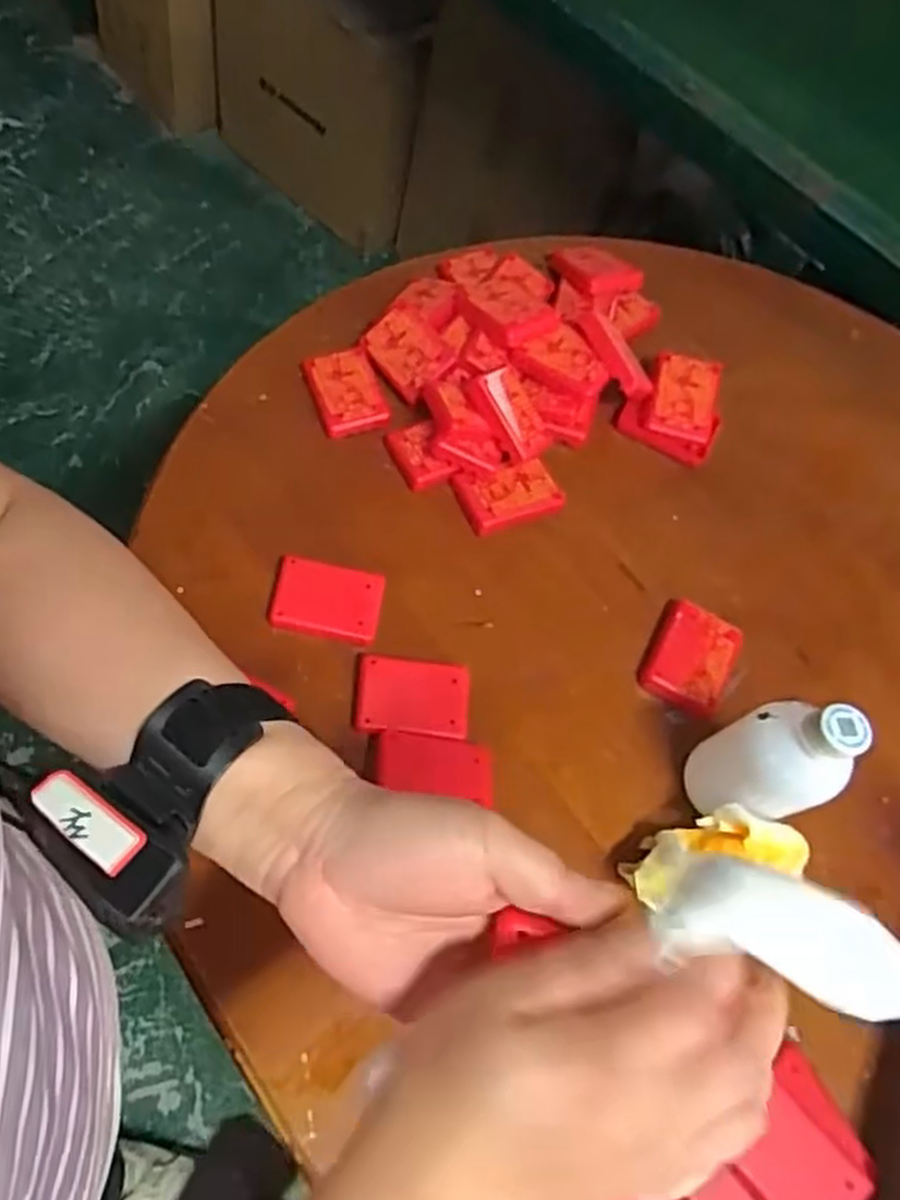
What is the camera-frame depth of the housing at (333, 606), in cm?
63.2
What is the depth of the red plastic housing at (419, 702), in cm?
60.7
